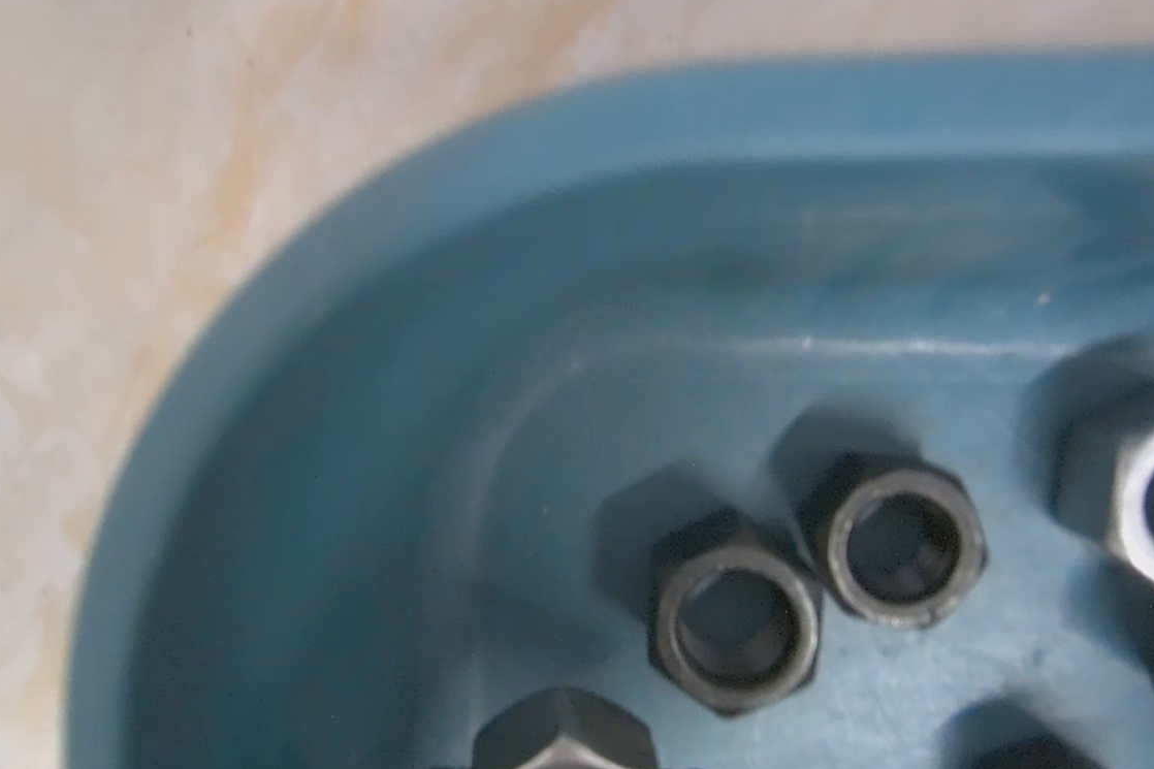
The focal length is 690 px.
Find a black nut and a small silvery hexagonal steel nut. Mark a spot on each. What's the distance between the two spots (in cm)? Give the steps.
Black nut: pixel (738, 607), depth ~ 10.2 cm
Small silvery hexagonal steel nut: pixel (566, 762), depth ~ 8.3 cm
Difference across the image ~ 2.8 cm
Depth difference = 10.2 - 8.3 = 1.9 cm
Straight-line distance = sqrt(difference across the image**2 + depth difference**2) = sqrt(2.8**2 + 1.9**2) = 3.4 cm
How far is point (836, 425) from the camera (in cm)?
10.0
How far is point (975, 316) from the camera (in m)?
0.10
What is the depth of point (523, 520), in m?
0.11
